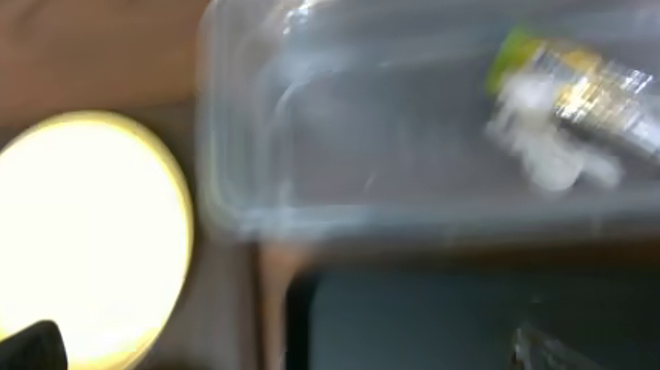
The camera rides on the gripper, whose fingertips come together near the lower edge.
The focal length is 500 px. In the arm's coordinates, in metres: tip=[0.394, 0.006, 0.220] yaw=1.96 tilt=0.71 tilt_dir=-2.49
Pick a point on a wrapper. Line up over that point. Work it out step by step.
Wrapper: at (605, 112)
Going straight down, the gripper lands at: (357, 331)
Gap right in the image ≈ 0.142 m
Gap up in the image ≈ 0.118 m
Image right, in the arm's axes = (cos(yaw), sin(yaw)) = (cos(1.96), sin(1.96)) = (-0.379, 0.925)
Image up, in the arm's axes = (-sin(yaw), cos(yaw)) = (-0.925, -0.379)
Move = gap right × image right + gap up × image up = 0.142 × (-0.379, 0.925) + 0.118 × (-0.925, -0.379) = (-0.163, 0.087) m
Target = tip + move = (0.394, 0.006) + (-0.163, 0.087) = (0.231, 0.093) m
Distance to move = √((-0.163)² + 0.087²) = 0.185 m
Lined up already (within 0.02 m)? 0.185 ≥ 0.02, so no
